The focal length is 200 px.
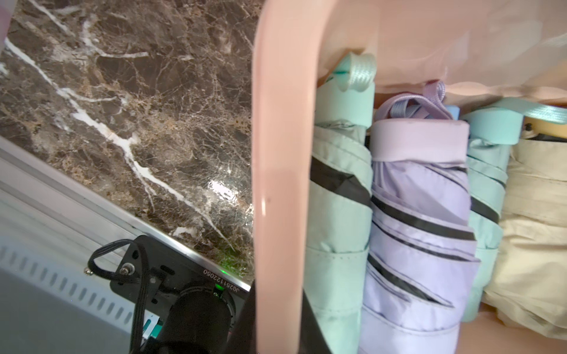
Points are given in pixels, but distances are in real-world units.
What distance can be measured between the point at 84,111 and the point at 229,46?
0.148 metres

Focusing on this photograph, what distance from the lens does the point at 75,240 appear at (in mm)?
212

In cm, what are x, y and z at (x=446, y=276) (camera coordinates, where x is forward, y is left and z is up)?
(11.1, -9.5, -5.2)

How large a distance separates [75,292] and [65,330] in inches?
2.10

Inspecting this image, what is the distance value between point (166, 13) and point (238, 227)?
19.5 cm

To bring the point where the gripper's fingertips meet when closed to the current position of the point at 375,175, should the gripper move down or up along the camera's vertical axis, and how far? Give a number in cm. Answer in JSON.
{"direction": "up", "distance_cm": 5.1}

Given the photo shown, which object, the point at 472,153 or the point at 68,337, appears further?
the point at 68,337

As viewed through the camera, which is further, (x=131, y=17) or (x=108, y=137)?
(x=108, y=137)

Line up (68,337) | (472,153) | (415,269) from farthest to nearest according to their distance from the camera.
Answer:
(68,337) → (472,153) → (415,269)

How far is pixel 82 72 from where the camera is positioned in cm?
17.8

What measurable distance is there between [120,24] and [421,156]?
252mm

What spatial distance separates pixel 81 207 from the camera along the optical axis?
0.671ft

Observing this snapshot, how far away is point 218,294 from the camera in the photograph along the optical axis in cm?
21.0

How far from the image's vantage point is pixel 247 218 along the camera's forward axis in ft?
0.687

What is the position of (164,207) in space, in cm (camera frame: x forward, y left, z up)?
(20.6, 11.7, -3.0)

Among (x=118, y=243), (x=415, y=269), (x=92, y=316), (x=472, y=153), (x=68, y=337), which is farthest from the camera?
(x=68, y=337)

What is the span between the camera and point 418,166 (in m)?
0.114

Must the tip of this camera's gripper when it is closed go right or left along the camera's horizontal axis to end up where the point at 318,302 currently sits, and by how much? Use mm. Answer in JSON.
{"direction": "right", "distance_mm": 22}

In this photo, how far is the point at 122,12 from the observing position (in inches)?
6.65

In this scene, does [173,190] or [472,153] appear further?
[173,190]

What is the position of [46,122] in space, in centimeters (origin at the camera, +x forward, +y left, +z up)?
(18.7, 21.8, 4.8)

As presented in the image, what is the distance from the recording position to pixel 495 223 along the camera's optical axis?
0.161m

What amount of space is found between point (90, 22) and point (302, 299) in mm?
257

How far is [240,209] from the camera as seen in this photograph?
0.207 metres

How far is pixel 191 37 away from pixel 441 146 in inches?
8.06

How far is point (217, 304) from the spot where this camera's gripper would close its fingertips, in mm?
144

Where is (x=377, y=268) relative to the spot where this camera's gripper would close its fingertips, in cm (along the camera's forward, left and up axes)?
(3.0, -6.3, -0.4)
